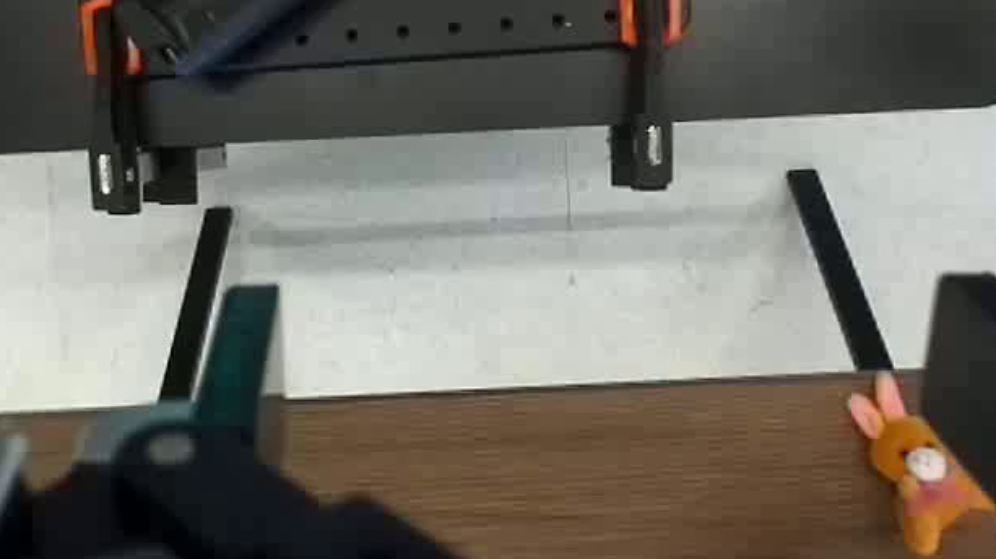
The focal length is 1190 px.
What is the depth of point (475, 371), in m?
1.430
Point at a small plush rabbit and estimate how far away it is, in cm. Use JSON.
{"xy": [939, 494], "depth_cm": 63.4}
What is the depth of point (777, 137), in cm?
138.4
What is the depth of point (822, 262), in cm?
130.2
